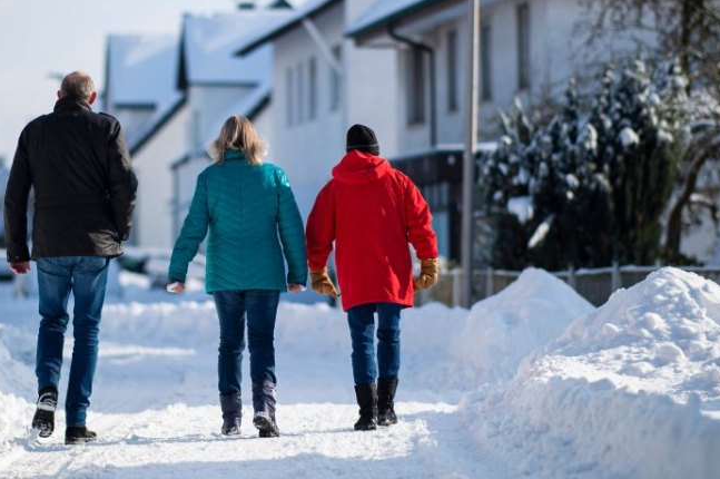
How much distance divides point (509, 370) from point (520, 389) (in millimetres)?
4657

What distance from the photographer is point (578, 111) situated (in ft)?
74.2

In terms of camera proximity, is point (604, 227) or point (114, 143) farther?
point (604, 227)

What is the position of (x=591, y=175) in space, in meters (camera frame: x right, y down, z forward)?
(2.90, -0.81, 21.75)

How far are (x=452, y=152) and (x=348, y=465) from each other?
839 inches

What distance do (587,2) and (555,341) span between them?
1628cm

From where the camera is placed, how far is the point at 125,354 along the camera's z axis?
19.4 m

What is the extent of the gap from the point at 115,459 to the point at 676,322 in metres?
3.83

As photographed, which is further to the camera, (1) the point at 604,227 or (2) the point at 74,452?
(1) the point at 604,227

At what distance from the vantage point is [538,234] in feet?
72.2

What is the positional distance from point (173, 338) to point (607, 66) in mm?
6804

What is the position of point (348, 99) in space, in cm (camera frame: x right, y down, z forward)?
(-27, -338, 4165)

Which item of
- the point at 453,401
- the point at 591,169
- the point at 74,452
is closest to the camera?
the point at 74,452

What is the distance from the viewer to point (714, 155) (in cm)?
2509

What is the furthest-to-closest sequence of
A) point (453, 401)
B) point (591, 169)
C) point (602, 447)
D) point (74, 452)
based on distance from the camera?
1. point (591, 169)
2. point (453, 401)
3. point (74, 452)
4. point (602, 447)

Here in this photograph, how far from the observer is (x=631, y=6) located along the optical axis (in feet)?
86.5

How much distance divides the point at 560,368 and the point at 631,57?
15.4 metres

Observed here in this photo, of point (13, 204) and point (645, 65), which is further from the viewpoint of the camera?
point (645, 65)

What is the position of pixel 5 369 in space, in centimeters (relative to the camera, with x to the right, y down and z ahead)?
(-279, 102, 1347)

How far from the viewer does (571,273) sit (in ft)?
68.5

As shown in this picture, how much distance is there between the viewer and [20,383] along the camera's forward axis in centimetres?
1338

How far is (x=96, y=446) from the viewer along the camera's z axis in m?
9.86

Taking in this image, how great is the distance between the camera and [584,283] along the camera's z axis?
20755 millimetres
